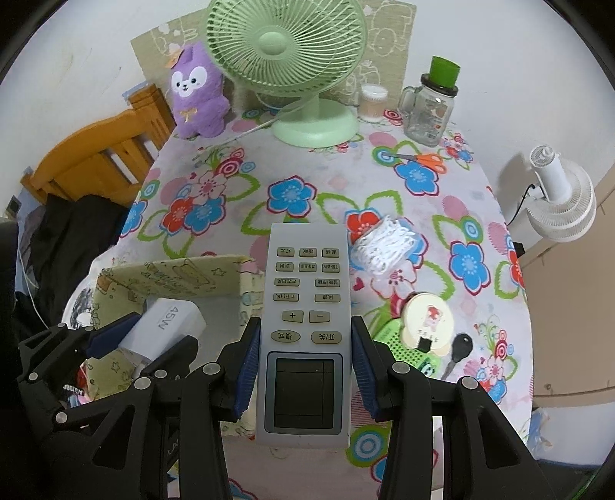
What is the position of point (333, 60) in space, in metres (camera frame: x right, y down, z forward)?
(0.035, -0.249, 0.209)

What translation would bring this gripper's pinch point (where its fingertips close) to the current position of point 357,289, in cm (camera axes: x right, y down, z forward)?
(6.2, -0.4, 15.3)

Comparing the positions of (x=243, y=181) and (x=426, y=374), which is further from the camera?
(x=243, y=181)

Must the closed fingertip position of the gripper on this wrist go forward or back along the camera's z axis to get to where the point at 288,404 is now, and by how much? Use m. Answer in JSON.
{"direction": "back", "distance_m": 0.036}

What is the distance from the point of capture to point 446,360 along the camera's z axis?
0.238 meters

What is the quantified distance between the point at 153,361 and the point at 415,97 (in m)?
0.511

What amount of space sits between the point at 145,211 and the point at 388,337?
442mm

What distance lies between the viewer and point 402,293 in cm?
27.8

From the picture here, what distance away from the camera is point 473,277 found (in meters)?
0.279

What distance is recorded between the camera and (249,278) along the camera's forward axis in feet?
0.643

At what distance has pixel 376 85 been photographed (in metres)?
0.373

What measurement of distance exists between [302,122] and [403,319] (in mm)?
378

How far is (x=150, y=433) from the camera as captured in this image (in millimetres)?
45

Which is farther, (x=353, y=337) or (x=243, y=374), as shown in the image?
(x=353, y=337)

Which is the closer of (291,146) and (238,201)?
(238,201)

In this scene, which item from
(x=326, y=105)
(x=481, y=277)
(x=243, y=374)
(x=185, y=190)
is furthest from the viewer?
(x=326, y=105)

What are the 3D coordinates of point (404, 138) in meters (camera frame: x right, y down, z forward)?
(0.201, -0.254, 0.401)

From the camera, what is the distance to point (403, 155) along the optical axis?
0.376m

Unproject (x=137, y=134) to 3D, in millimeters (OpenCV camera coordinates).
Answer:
(-450, -346, 445)

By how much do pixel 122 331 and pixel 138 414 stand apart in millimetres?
113

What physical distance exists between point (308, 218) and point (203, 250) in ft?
0.511

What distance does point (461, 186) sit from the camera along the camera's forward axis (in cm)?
34.6

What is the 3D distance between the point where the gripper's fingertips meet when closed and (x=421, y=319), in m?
0.180

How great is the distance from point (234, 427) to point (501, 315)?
1.184 ft

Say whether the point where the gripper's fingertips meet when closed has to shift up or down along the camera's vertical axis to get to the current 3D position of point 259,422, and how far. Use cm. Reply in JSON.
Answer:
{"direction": "down", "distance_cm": 3.7}

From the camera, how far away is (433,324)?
0.245 meters

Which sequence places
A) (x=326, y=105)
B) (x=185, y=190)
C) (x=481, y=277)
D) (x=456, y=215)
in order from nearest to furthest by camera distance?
1. (x=481, y=277)
2. (x=456, y=215)
3. (x=185, y=190)
4. (x=326, y=105)
